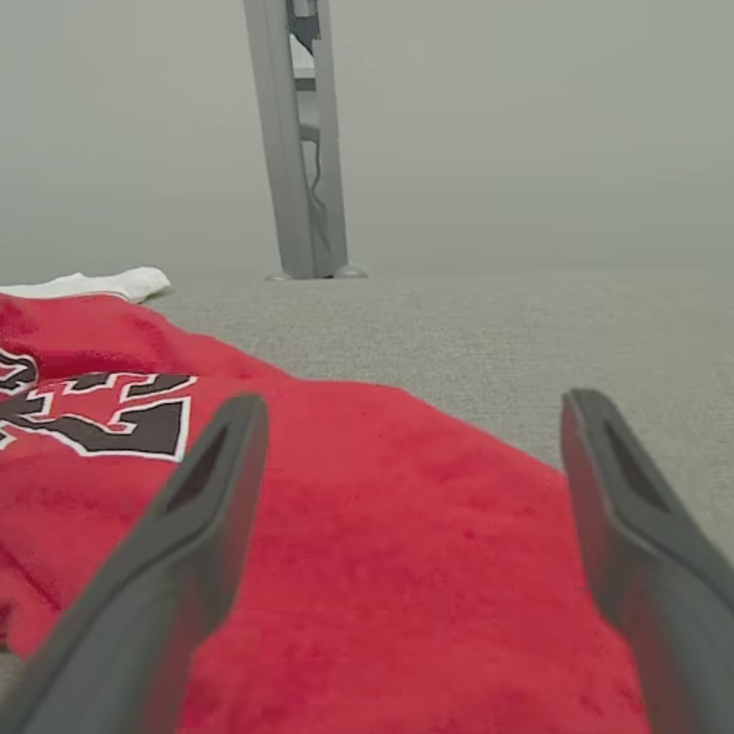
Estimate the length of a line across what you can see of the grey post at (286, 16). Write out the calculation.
True size: about 6.8 cm
Edges: (247, 21), (323, 13)
Size in the image = sqrt((323 - 247)^2 + (21 - 13)^2) = 76 px
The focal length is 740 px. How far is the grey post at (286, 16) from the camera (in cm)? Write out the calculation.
Distance = focal length * true size / size in the image = 740 * 6.8 / 76 = 66.2 cm
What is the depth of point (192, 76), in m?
0.670
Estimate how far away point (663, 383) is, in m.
0.331
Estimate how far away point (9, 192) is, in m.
0.731
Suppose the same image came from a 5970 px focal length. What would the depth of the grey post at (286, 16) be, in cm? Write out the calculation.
Distance = focal length * true size / size in the image = 5970 * 6.8 / 76 = 534.2 cm
